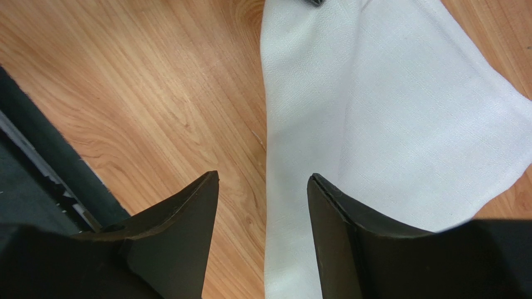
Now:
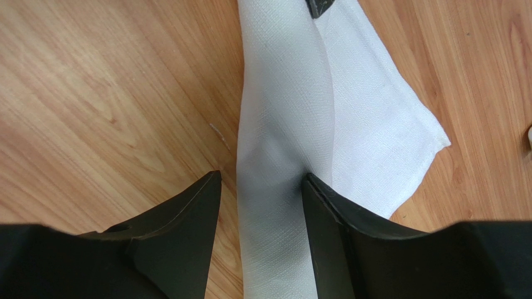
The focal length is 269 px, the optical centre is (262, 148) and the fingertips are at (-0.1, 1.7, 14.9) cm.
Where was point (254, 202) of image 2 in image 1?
[280, 201]
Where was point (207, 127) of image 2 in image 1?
[249, 133]
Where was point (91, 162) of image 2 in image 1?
[172, 152]
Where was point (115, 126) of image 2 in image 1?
[187, 129]
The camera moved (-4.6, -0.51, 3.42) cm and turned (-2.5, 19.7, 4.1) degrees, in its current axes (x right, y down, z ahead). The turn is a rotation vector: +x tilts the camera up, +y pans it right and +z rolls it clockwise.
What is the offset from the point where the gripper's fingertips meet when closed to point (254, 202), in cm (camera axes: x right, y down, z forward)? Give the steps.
In image 1: (280, 201)
Lens distortion: small
With the camera's turn undone = (280, 201) rotated by (2.5, -19.7, -4.1) degrees = (189, 192)
Parallax in x = 189 - 254 = -65 px
Pixels from centre = 189 - 262 = -73 px
Depth = (focal length * move right - pixels from centre * move ahead) / parallax = (269 * (-4.6) - (-73) * 3.42) / (-65) = (-1237.4 - (-249.66)) / (-65) = -987.74 / (-65) = 15.2 cm
Right of the camera = (x - centre x) * depth / focal length = (254 - 262) * 15.2 / 269 = -0.5 cm
Down from the camera = (y - centre y) * depth / focal length = (202 - 148) * 15.2 / 269 = 3.1 cm
Offset = (right, down, depth) - fingertips = (-0.5, 3.1, 15.2) - (-0.1, 1.7, 14.9) = (-0.4, 1.4, 0.3) cm
Would closing now pinch that exact spot? maybe
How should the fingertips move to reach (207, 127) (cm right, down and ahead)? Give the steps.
In image 1: (249, 133)
Lens distortion: small
With the camera's turn undone = (249, 133) rotated by (2.5, -19.7, -4.1) degrees = (149, 124)
Parallax in x = 149 - 207 = -58 px
Pixels from centre = 149 - 262 = -113 px
Depth = (focal length * move right - pixels from centre * move ahead) / parallax = (269 * (-4.6) - (-113) * 3.42) / (-58) = (-1237.4 - (-386.46)) / (-58) = -850.94 / (-58) = 14.7 cm
Right of the camera = (x - centre x) * depth / focal length = (207 - 262) * 14.7 / 269 = -3.0 cm
Down from the camera = (y - centre y) * depth / focal length = (127 - 148) * 14.7 / 269 = -1.1 cm
Offset = (right, down, depth) - fingertips = (-3.0, -1.1, 14.7) - (-0.1, 1.7, 14.9) = (-2.9, -2.8, -0.2) cm
Would closing now pinch that exact spot? no
